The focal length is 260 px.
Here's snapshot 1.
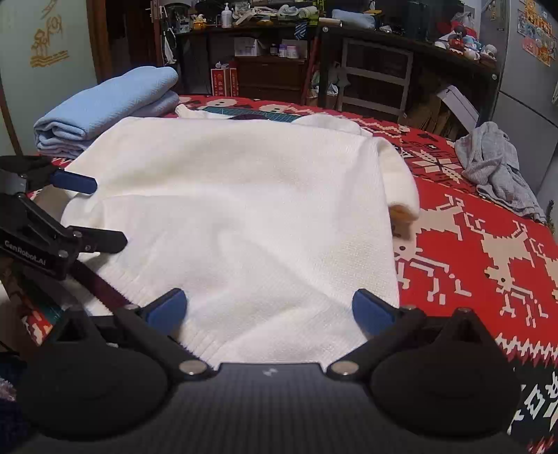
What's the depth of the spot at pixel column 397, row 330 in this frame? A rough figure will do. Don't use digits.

seventy-three millimetres

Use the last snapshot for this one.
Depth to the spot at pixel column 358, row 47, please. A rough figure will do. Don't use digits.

one thousand two hundred sixty-eight millimetres

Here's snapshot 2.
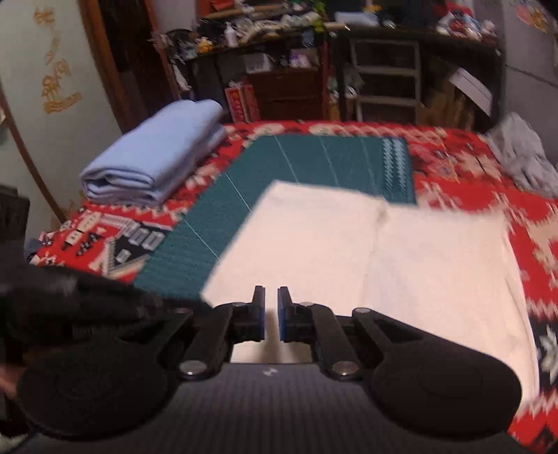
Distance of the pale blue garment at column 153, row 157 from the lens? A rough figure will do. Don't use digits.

three hundred eighty-one millimetres

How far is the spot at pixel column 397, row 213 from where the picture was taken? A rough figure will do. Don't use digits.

two hundred forty-nine millimetres

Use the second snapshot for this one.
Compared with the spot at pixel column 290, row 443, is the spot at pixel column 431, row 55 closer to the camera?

no

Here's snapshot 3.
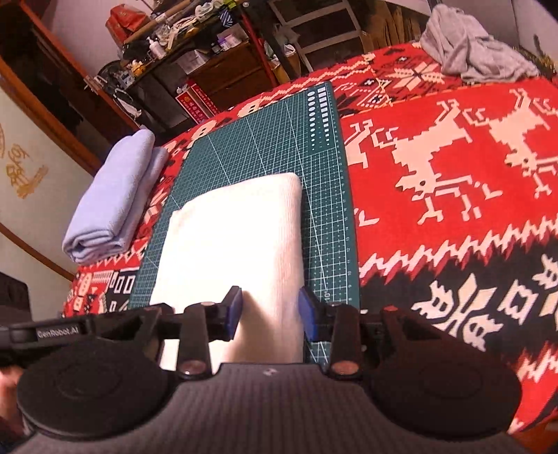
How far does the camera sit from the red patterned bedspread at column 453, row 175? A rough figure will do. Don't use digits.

one hundred seventy-six millimetres

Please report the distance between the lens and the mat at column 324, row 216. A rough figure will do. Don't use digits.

two hundred twenty-six millimetres

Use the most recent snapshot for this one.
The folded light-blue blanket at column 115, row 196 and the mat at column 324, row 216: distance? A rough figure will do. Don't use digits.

three hundred seventy-four millimetres

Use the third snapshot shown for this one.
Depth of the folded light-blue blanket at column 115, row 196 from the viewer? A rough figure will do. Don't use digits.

four hundred four millimetres

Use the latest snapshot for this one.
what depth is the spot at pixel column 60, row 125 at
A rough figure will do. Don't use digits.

one thousand one hundred thirty-six millimetres

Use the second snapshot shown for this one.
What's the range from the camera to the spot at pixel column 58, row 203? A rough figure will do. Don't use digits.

one thousand one hundred two millimetres

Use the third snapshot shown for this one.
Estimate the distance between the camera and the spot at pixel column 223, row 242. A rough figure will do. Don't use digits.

one hundred ninety-five millimetres

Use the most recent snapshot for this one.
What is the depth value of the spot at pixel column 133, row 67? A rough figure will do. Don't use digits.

one thousand four hundred sixty-one millimetres

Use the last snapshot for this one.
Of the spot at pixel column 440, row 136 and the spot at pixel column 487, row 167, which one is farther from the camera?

the spot at pixel column 440, row 136

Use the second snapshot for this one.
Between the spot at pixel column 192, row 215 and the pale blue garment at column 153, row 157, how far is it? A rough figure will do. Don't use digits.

one hundred thirty-three millimetres

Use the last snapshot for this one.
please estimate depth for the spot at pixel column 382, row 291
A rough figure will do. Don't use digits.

one hundred sixty-three millimetres

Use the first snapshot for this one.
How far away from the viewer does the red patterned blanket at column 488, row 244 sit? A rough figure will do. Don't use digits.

one hundred ninety-three millimetres

